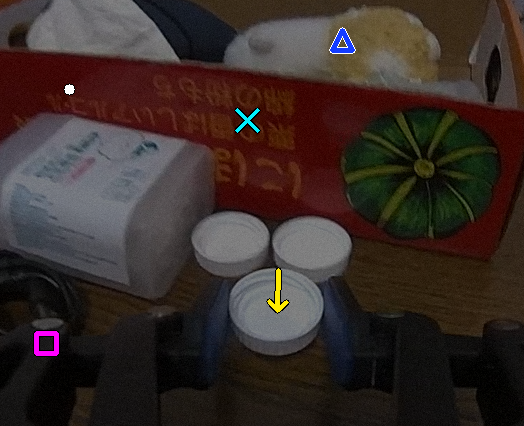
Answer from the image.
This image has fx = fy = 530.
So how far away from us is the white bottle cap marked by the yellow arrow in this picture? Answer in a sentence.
Relative to the camera, the white bottle cap marked by the yellow arrow sits at a depth of 0.144 meters.
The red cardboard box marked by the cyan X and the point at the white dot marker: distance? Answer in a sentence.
The distance separating the red cardboard box marked by the cyan X and the point at the white dot marker is roughly 0.087 meters.
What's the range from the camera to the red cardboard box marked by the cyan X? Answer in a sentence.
The scene depth at the red cardboard box marked by the cyan X is 0.200 meters.
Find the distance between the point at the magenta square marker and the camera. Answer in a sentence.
In camera coordinates, the point at the magenta square marker has a depth of 0.083 meters.
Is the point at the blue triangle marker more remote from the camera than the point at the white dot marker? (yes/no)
Yes.
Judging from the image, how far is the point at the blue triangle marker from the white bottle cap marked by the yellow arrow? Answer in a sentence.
The point at the blue triangle marker and the white bottle cap marked by the yellow arrow are 0.171 meters apart.
